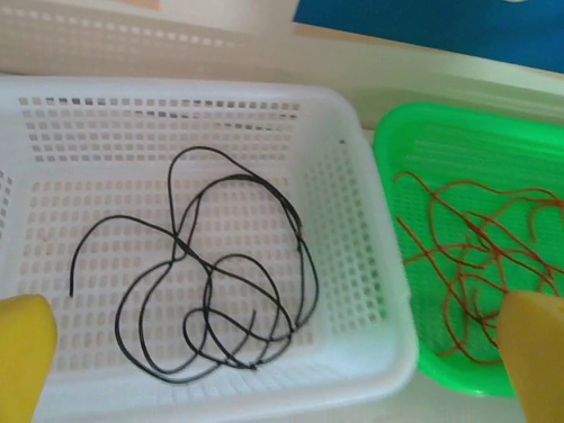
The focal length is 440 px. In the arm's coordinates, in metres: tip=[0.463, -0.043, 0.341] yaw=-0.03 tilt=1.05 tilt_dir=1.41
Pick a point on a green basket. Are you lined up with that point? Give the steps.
Green basket: at (445, 144)
Going straight down, the gripper lands at: (196, 402)
Offset right in the image ~ 0.253 m
Offset up in the image ~ 0.254 m
Image right, in the arm's axes = (cos(yaw), sin(yaw)) = (cos(-0.03), sin(-0.03)) = (1.000, -0.030)
Image up, in the arm's axes = (-sin(yaw), cos(yaw)) = (0.030, 1.000)
Move = offset right * image right + offset up * image up = 0.253 * (1.000, -0.030) + 0.254 * (0.030, 1.000) = (0.261, 0.246) m
Target = tip + move = (0.463, -0.043) + (0.261, 0.246) = (0.724, 0.203) m
Length of the move = sqrt(0.261**2 + 0.246**2) = 0.359 m
Lined up (within 0.02 m)? 0.359 >= 0.02, so no
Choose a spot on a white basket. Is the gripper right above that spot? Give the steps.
White basket: at (25, 161)
Going straight down, the gripper lands at: (196, 402)
Offset right in the image ~ -0.168 m
Offset up in the image ~ 0.196 m
Image right, in the arm's axes = (cos(yaw), sin(yaw)) = (cos(-0.03), sin(-0.03)) = (1.000, -0.030)
Image up, in the arm's axes = (-sin(yaw), cos(yaw)) = (0.030, 1.000)
Move = offset right * image right + offset up * image up = -0.168 * (1.000, -0.030) + 0.196 * (0.030, 1.000) = (-0.162, 0.201) m
Target = tip + move = (0.463, -0.043) + (-0.162, 0.201) = (0.301, 0.158) m
Length of the move = sqrt((-0.162)**2 + 0.201**2) = 0.258 m
Lined up (within 0.02 m)? 0.258 >= 0.02, so no
